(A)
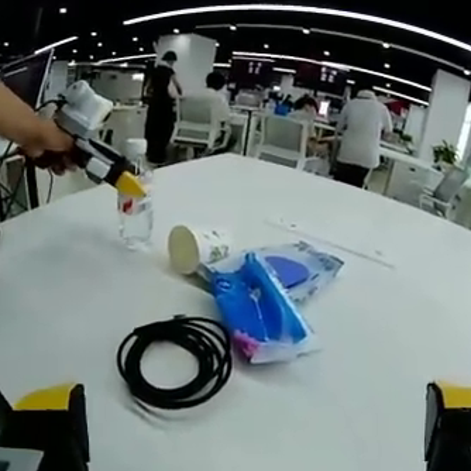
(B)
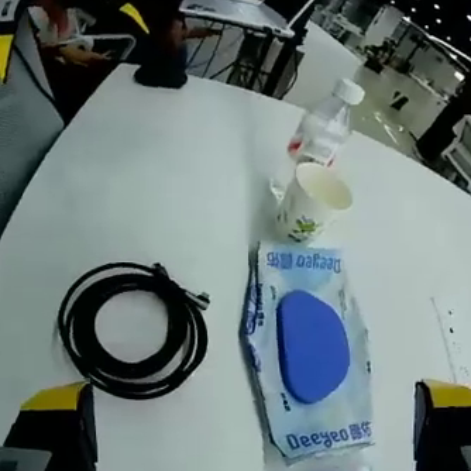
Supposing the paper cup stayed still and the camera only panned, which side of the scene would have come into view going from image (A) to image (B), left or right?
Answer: left
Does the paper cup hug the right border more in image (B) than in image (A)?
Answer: yes
